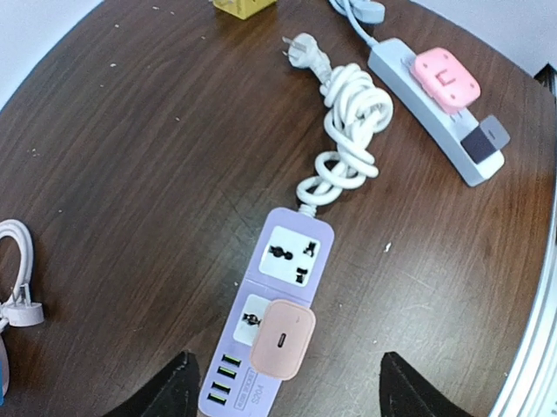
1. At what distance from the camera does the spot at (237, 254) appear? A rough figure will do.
23 centimetres
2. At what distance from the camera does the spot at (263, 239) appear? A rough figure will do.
20 centimetres
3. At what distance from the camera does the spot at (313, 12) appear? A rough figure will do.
31 centimetres
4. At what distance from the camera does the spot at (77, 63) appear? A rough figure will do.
28 centimetres
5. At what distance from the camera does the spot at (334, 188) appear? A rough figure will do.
22 centimetres
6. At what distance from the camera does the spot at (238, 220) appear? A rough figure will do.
23 centimetres
